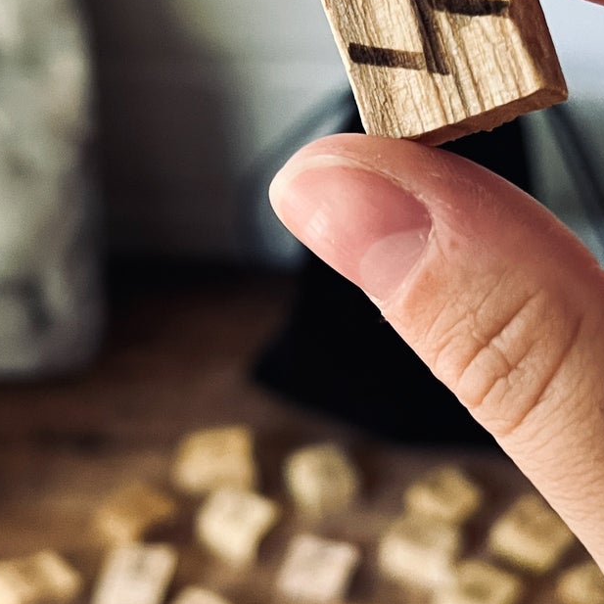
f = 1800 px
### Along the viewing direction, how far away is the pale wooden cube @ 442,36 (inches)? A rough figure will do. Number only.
6

